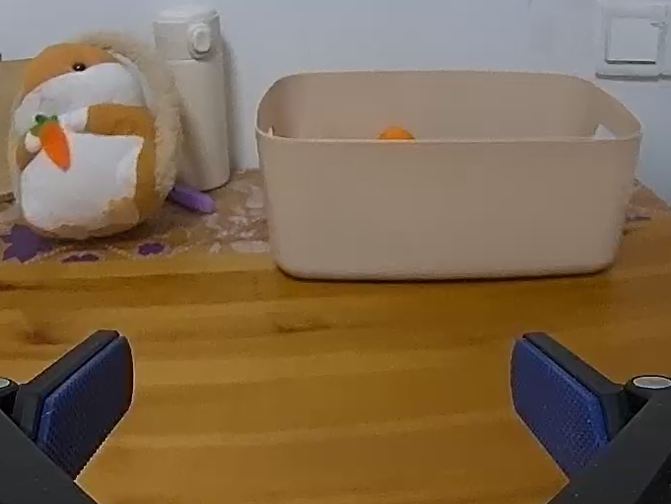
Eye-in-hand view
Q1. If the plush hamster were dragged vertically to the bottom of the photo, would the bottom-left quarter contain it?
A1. yes

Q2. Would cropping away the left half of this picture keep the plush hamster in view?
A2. no

